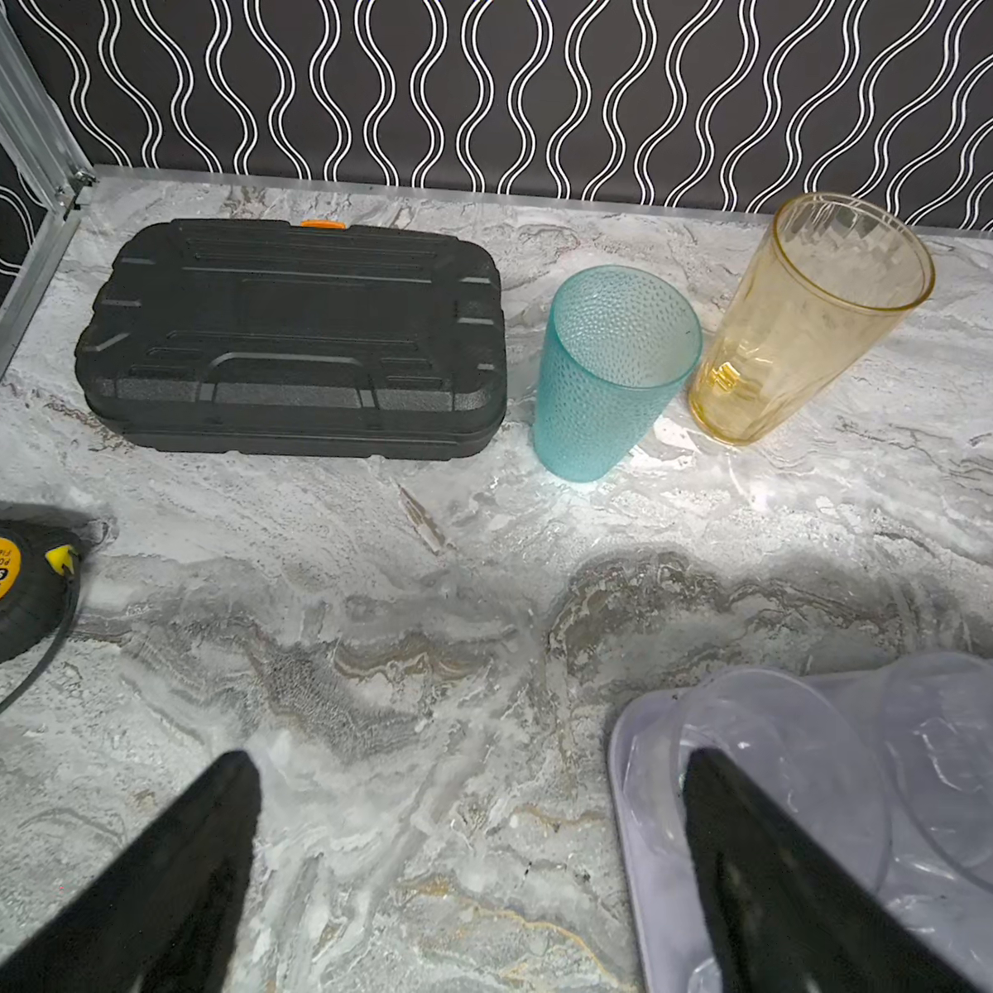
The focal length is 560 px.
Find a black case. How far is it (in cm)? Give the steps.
Location: (269, 336)
Edge pixels: (85, 331), (504, 345)
Apparent span = √((504 - 85)² + (345 - 331)²) = 419 px
Actual span ≈ 24.1 cm
Depth = focal length × actual span / apparent span = 560 × 24.1 / 419 = 32.2 cm
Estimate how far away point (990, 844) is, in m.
0.215
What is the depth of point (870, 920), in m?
0.063
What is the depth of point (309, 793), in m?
0.277
